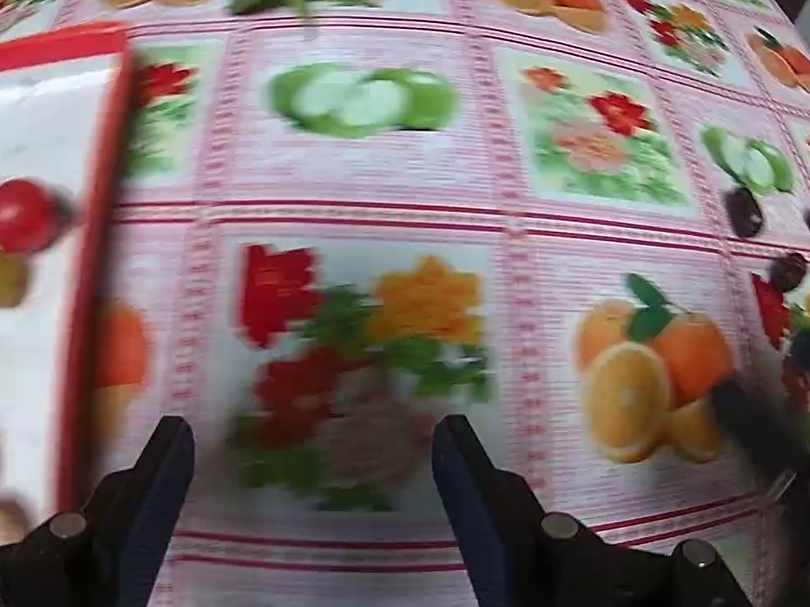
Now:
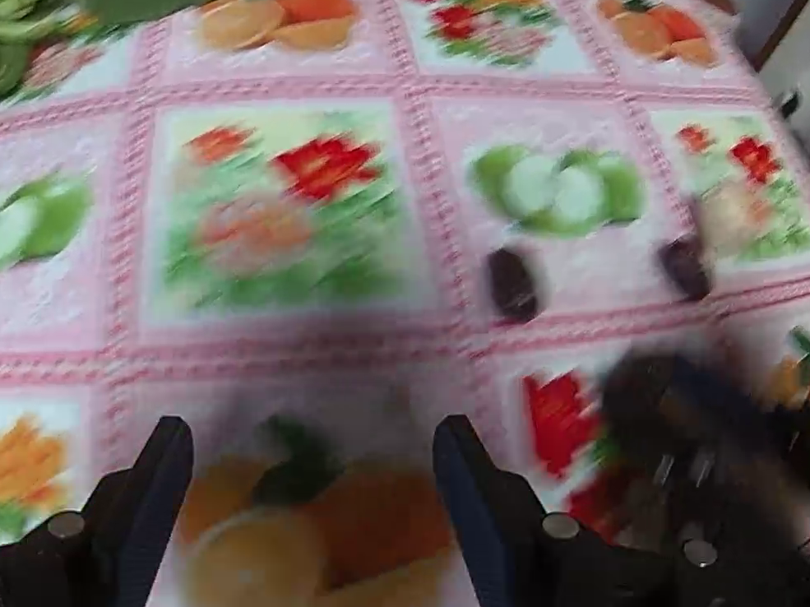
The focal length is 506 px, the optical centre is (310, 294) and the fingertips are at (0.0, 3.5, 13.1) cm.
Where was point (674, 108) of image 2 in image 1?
[804, 123]
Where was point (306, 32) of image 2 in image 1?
[573, 14]
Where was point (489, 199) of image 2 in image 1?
[714, 159]
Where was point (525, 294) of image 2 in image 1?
[757, 221]
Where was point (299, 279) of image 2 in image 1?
[628, 183]
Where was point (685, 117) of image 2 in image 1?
out of view
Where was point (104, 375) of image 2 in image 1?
[504, 229]
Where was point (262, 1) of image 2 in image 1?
out of view
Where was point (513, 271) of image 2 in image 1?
[748, 206]
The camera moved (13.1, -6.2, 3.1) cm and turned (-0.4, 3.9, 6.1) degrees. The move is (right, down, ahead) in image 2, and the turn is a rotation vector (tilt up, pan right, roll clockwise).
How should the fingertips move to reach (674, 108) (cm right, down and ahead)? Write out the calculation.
Same point in image 1: (804, 123)
Lens distortion: too large to triangulate
Estimated depth: about 20.9 cm
Right of the camera: about 19.8 cm
Down from the camera: about -10.1 cm
From the fingertips = (right, down, depth) - fingertips = (19.8, -10.1, 20.9) - (0.0, 3.5, 13.1) = (19.8, -13.6, 7.8) cm
Between the fingers? no
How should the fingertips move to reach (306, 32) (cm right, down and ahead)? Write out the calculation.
Same point in image 1: (573, 14)
Lens distortion: too large to triangulate
Estimated depth: about 22.9 cm
Right of the camera: about -0.2 cm
Down from the camera: about -13.1 cm
From the fingertips = (right, down, depth) - fingertips = (-0.2, -13.1, 22.9) - (0.0, 3.5, 13.1) = (-0.2, -16.6, 9.8) cm
Between the fingers? no
